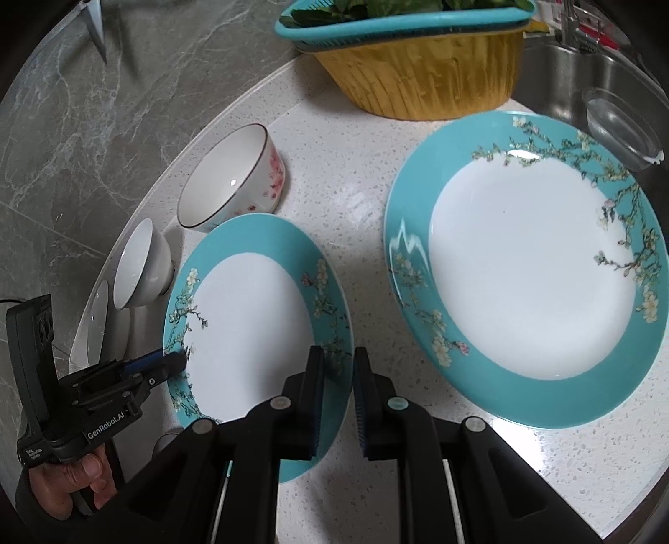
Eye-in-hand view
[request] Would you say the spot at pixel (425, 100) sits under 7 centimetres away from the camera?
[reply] No
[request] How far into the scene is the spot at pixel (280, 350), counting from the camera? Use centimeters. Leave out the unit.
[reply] 16.4
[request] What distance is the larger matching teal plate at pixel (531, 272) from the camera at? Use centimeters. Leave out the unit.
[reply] 12.8
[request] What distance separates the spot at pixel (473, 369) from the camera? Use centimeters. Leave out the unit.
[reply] 11.2
